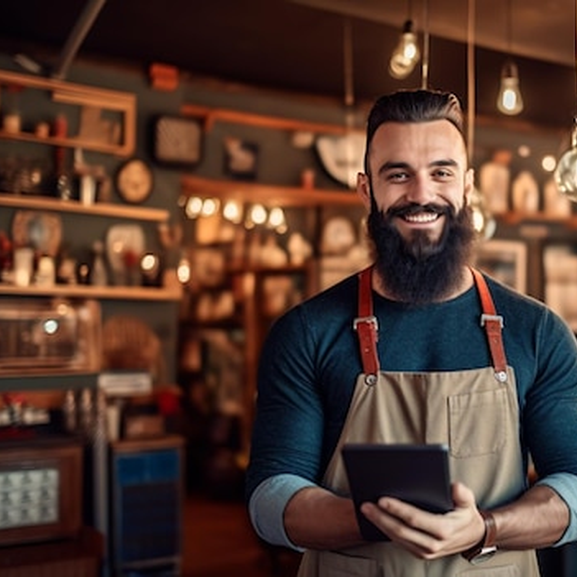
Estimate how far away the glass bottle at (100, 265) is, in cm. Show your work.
Opposite edges: (99, 240), (99, 286)
Real size ≈ 26.9 cm
Apparent size = 286 - 240 = 46 px
Focal length ≈ 880 px
Depth = focal length × real size / apparent size = 880 × 26.9 / 46 = 514.6 cm
